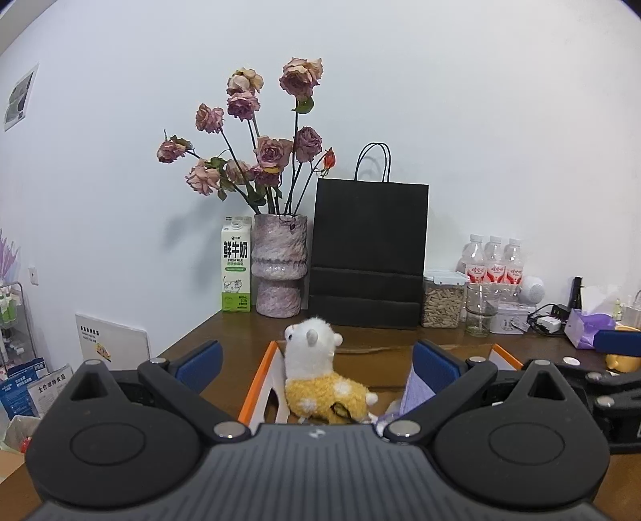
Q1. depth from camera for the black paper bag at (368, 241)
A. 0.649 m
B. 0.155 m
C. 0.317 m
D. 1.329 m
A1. A

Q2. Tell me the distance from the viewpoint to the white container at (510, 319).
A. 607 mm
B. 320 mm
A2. A

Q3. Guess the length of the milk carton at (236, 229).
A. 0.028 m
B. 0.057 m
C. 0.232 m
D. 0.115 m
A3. C

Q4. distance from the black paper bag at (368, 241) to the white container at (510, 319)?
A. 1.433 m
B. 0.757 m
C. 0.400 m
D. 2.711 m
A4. C

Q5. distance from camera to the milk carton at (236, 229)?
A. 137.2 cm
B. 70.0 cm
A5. B

